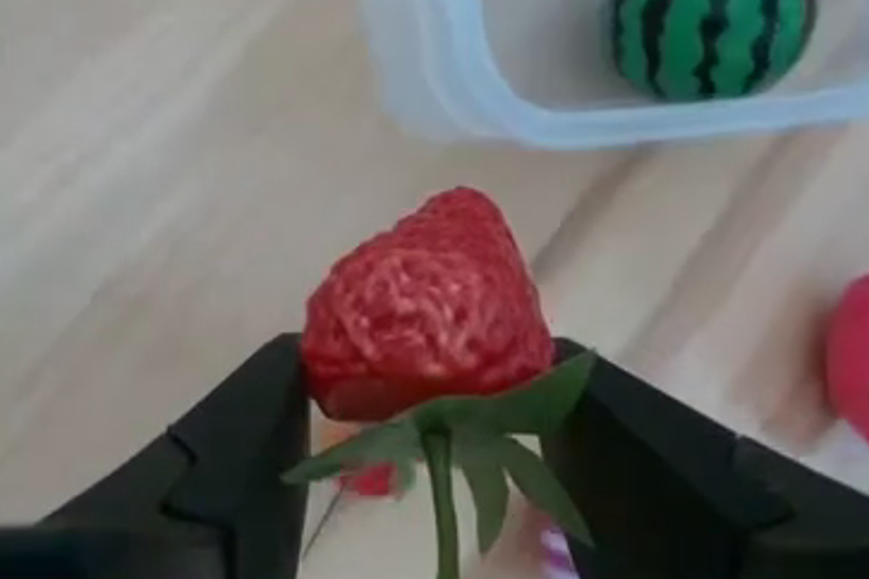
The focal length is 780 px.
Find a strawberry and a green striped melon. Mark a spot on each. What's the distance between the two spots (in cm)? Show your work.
Strawberry: pixel (424, 340), depth: about 8.8 cm
Green striped melon: pixel (712, 5), depth: about 22.6 cm
Gap in the image plane: about 12.4 cm
Depth gap = 22.6 - 8.8 = 13.8 cm
Distance = sqrt(gap in the image plane^2 + depth gap^2) = sqrt(12.4^2 + 13.8^2) = 18.6 cm
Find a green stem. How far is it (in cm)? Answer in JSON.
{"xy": [436, 450], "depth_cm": 8.7}
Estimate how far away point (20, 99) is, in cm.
20.8
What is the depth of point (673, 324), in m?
0.281
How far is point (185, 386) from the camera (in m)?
0.220
